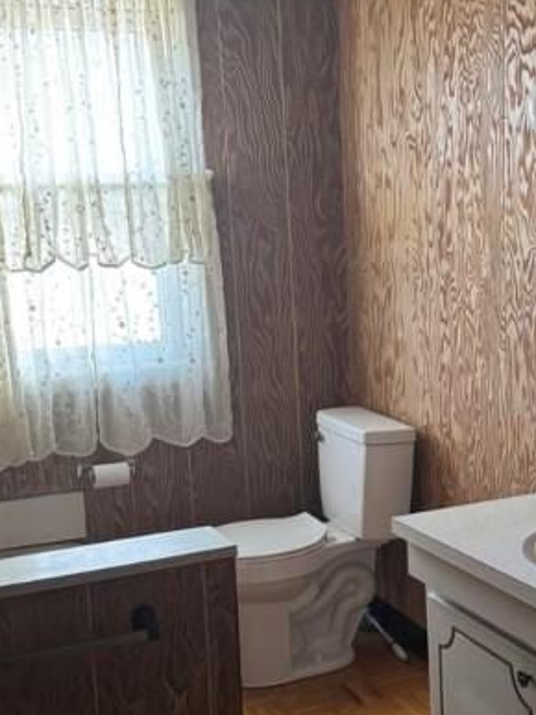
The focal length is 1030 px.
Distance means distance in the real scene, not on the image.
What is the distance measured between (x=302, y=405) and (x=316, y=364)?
15 cm

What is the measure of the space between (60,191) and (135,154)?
277 mm

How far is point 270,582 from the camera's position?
3.15 meters

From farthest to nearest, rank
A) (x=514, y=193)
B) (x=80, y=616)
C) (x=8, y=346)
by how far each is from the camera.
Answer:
(x=8, y=346)
(x=514, y=193)
(x=80, y=616)

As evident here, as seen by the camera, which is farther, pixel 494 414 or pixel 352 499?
pixel 352 499

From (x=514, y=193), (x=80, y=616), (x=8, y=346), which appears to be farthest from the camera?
(x=8, y=346)

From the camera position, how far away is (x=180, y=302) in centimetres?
347

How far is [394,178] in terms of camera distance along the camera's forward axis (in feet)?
10.8

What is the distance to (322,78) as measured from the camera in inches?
143

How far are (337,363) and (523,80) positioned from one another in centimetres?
140

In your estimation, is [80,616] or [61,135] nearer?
[80,616]

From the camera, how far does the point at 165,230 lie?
343 centimetres

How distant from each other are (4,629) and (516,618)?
2.91ft

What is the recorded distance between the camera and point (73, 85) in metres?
3.30

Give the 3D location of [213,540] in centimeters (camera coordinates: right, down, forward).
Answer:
(-10, 34, 189)

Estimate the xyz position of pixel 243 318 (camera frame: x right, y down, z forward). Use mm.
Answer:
(-84, -132, 3600)

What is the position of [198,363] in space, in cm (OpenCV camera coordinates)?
(-23, 2, 351)

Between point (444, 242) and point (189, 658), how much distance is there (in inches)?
63.1

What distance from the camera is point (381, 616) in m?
3.55

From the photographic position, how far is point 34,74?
3.27 meters

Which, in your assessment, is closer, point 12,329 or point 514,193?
point 514,193

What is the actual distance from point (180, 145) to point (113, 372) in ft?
2.54

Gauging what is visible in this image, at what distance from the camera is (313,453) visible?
12.2ft
